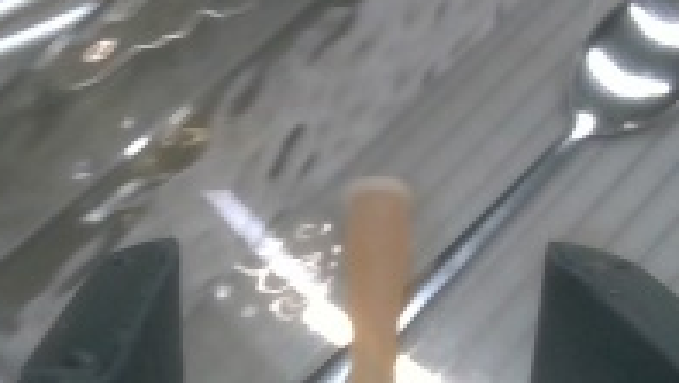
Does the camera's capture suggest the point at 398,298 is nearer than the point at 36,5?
Yes

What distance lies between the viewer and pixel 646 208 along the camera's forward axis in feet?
0.77

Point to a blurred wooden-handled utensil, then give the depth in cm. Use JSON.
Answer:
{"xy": [373, 298], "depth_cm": 21.8}

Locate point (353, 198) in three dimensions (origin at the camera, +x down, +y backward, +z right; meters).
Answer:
(0.003, -0.236, 0.004)

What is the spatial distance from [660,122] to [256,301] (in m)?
0.14

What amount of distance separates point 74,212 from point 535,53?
16.3 centimetres

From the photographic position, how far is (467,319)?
0.718 ft

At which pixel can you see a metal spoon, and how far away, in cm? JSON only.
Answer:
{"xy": [632, 46], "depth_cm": 23.7}

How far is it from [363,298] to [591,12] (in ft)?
0.45

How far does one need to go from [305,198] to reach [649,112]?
0.362 feet

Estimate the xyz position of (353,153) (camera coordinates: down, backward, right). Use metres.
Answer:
(-0.012, -0.251, 0.004)

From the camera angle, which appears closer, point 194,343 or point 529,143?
point 194,343

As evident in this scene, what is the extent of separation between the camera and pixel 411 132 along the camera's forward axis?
0.25m

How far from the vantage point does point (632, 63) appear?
237 mm

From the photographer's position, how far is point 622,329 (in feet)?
0.27

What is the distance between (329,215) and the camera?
23.9 centimetres

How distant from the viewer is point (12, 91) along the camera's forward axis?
0.597 ft

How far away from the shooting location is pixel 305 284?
0.23 meters

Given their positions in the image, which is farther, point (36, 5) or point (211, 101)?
point (36, 5)
